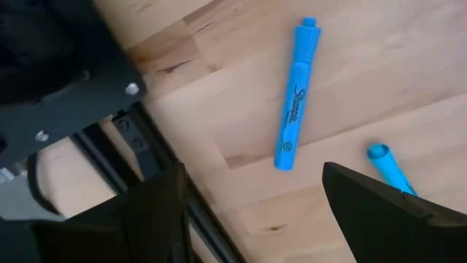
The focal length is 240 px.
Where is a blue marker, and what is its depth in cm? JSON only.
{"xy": [307, 31], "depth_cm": 16.2}
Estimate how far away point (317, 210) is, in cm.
25.3
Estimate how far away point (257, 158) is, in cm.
23.1
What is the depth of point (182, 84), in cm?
20.4
